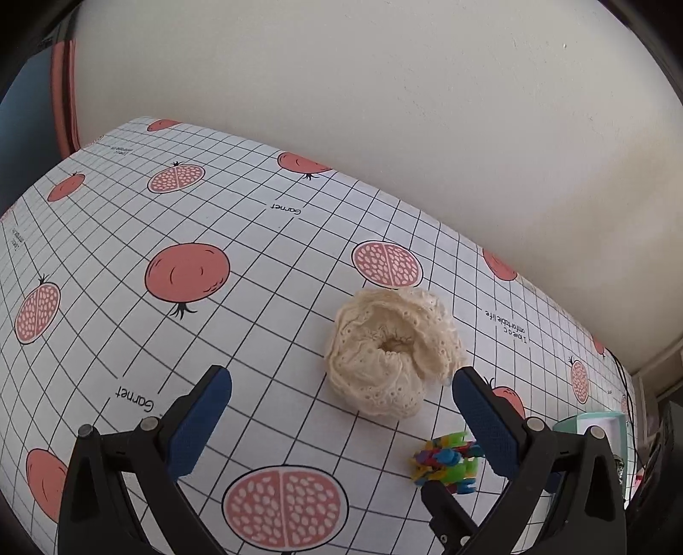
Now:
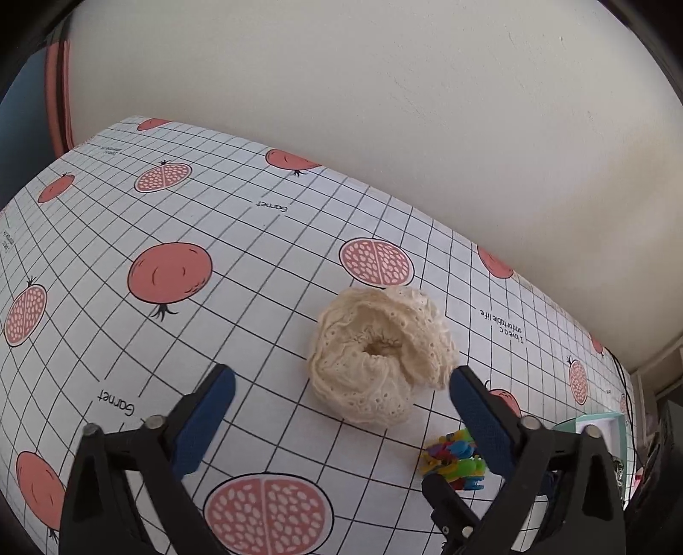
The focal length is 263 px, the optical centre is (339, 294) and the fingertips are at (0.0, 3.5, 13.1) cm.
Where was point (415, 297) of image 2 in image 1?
[426, 297]
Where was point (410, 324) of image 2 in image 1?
[422, 323]
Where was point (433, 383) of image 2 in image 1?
[442, 378]
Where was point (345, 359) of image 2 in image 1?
[361, 356]
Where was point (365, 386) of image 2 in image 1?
[380, 381]
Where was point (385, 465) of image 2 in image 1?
[396, 457]
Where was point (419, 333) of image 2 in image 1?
[430, 331]
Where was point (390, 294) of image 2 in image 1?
[403, 295]
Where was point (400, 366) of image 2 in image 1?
[412, 362]
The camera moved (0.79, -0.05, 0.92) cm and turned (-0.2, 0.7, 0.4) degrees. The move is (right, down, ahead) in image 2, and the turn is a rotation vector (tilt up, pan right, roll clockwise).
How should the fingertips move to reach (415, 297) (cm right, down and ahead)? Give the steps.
Match in image 1: (426, 297)
Lens distortion: small
Without the rotation = (426, 297) rotated by (0.2, -0.7, -0.4) degrees = (422, 295)
Parallax in x = 422 - 415 = 7 px, too small to triangulate
Depth ≈ 18.1 cm
Right of the camera ≈ 5.4 cm
Down from the camera ≈ 0.2 cm
Offset = (right, down, depth) - fingertips = (5.4, 0.2, 18.1) - (0.0, 3.5, 13.1) = (5.4, -3.3, 5.0) cm
If I closed now, would that point be between the fingertips? no
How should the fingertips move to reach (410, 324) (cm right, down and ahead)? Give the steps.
Match in image 1: (422, 323)
Lens distortion: small
Without the rotation = (422, 323) rotated by (0.2, -0.7, -0.4) degrees = (419, 321)
Parallax in x = 419 - 410 = 9 px, too small to triangulate
Depth ≈ 14.1 cm
Right of the camera = (x - centre x) * depth / focal length = (410 - 339) * 14.1 / 263 = 3.8 cm
Down from the camera = (y - centre y) * depth / focal length = (324 - 294) * 14.1 / 263 = 1.6 cm
Offset = (right, down, depth) - fingertips = (3.8, 1.6, 14.1) - (0.0, 3.5, 13.1) = (3.8, -1.9, 1.0) cm
If I closed now, would that point be between the fingertips? maybe
